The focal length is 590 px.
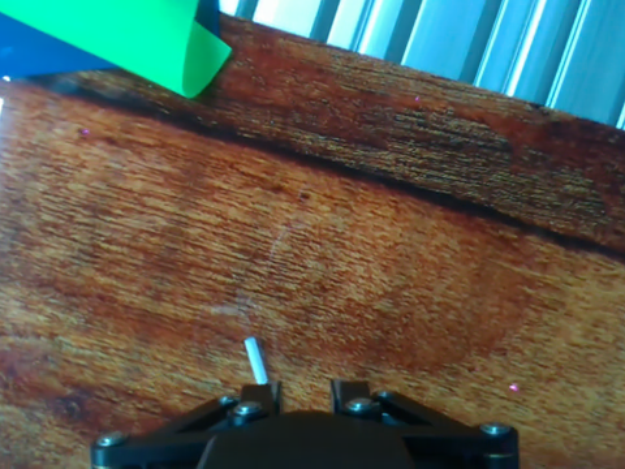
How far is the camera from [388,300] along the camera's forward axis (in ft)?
1.012

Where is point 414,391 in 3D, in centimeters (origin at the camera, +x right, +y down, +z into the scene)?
(5.4, 8.3, 31.1)

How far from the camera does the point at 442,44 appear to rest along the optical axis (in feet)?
0.992

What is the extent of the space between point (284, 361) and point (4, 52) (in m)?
0.214

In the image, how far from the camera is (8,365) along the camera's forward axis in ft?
1.021

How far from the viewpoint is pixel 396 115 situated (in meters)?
0.304

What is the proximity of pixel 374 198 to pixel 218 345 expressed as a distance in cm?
11.3

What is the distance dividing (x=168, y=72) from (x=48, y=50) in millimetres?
70

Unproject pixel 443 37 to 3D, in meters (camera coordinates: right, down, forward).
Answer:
(0.067, -0.101, 0.302)

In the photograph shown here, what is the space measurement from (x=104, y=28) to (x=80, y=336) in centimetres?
15.7

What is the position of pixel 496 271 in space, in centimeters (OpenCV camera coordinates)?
(9.6, 1.9, 30.7)

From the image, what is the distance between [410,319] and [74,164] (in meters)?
0.192

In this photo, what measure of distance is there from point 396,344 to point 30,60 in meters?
0.239

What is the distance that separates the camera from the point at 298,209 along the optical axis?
0.306 metres

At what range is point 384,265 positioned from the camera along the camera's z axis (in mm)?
308

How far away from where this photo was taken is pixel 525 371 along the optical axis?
309 mm

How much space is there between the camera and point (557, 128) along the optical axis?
303 mm

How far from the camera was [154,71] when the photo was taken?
0.936 feet
